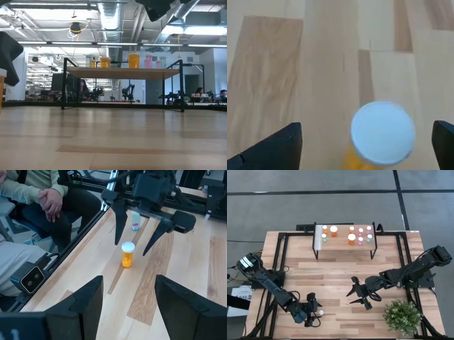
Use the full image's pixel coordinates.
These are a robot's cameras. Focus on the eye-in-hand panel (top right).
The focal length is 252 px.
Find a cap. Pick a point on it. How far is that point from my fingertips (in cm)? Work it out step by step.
Where the fingertips would meet: at (367, 133), depth ≈ 11.0 cm
Cap: at (383, 132), depth ≈ 9.9 cm
Forward = object depth - fingertip depth = 9.9 - 11.0 = -1.1 cm
Right of the fingertips ≈ 0.5 cm
Down from the fingertips ≈ -0.2 cm
Distance = √(forward² + right² + down²) = √((-1.1)² + 0.5² + (-0.2)²) = 1.2 cm
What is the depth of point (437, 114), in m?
0.175
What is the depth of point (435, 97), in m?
0.181
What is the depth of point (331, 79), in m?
0.179
